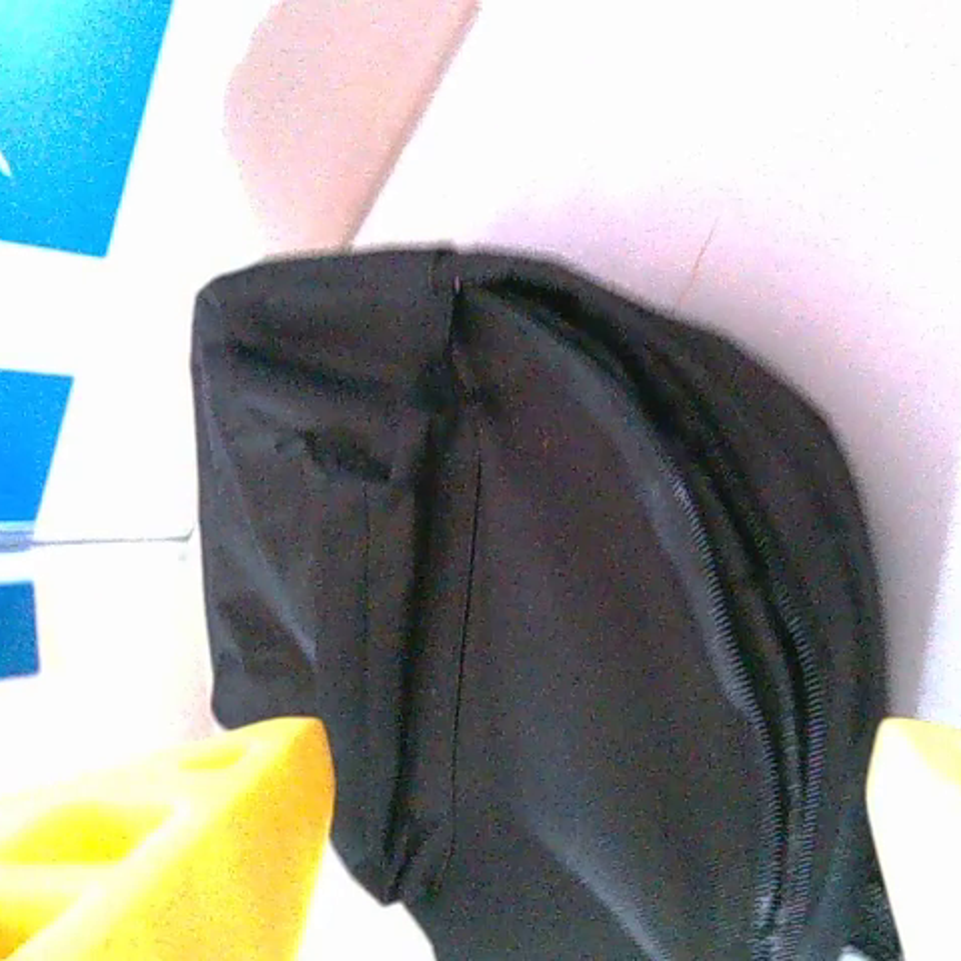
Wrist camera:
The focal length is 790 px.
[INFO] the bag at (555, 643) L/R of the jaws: Left
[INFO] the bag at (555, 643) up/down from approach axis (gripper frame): Down: 4 in
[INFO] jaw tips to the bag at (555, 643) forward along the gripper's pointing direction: 6 in
